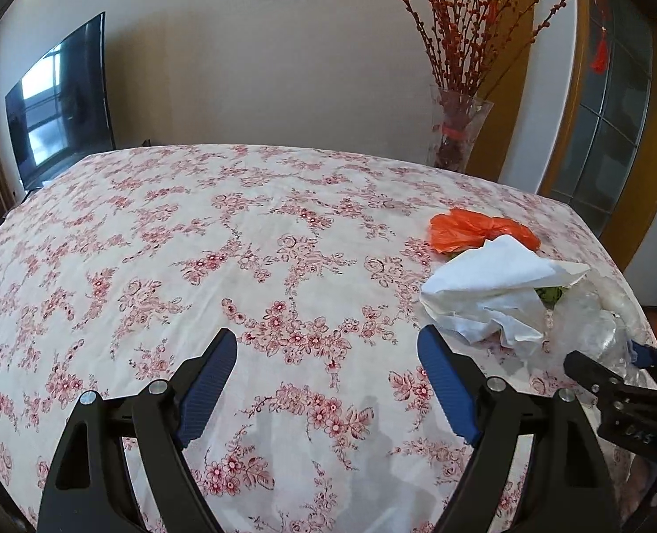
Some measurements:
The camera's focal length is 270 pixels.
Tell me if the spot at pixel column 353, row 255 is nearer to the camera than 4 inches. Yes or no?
No.
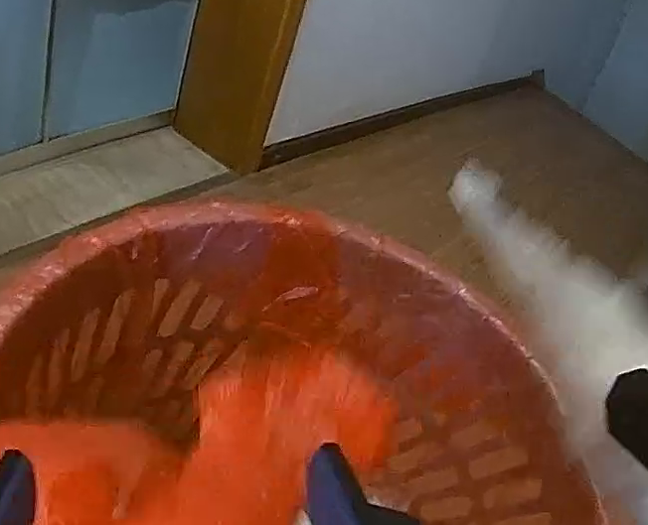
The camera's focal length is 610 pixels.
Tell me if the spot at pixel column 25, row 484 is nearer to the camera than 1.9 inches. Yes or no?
No.
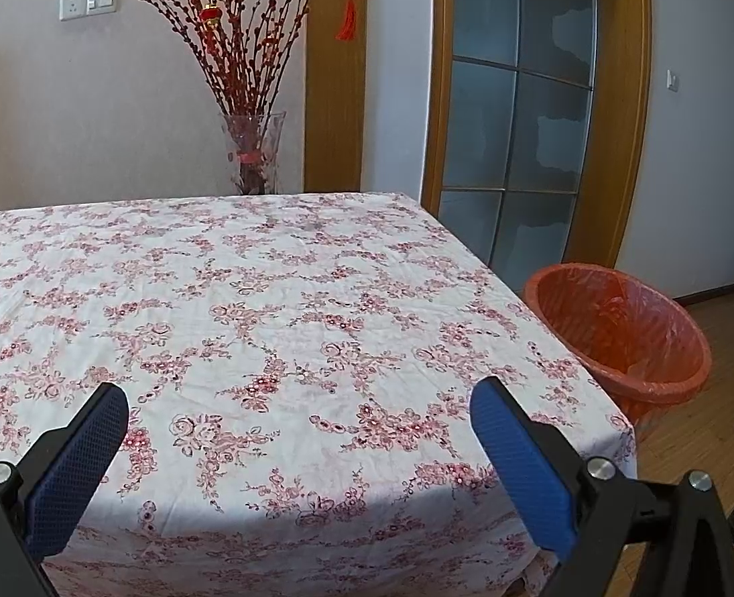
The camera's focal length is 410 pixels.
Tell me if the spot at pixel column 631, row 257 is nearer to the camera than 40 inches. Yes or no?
No.
